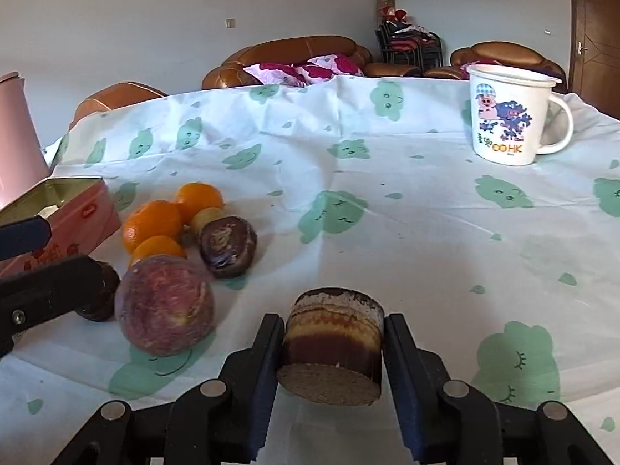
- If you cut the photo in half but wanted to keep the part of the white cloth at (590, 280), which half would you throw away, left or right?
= left
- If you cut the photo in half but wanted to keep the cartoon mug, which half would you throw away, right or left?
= left
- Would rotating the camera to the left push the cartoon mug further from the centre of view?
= yes
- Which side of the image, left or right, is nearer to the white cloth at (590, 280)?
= right
